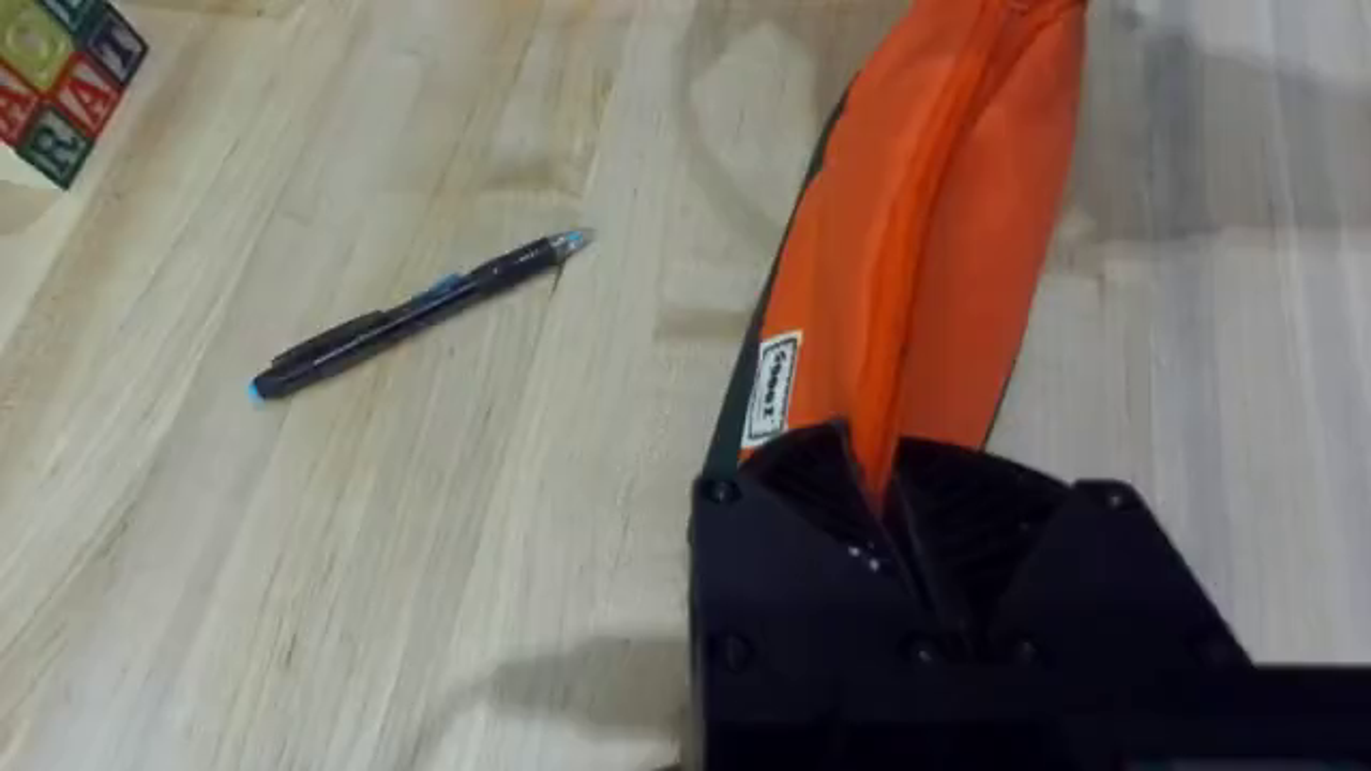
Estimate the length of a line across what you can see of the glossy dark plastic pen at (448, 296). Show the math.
Physical size ≈ 14.7 cm
Endpoints: (250, 391), (588, 230)
Size in pixels = √((588 − 250)² + (391 − 230)²) = 374 px
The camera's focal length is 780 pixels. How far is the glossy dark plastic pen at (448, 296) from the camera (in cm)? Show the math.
Depth = focal length × physical size / size in pixels = 780 × 14.7 / 374 = 30.7 cm
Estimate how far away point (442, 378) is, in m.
0.305
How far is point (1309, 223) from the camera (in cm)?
30.3
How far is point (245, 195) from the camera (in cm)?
35.2
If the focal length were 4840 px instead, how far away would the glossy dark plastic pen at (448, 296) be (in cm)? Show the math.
Depth = focal length × physical size / size in pixels = 4840 × 14.7 / 374 = 190.2 cm
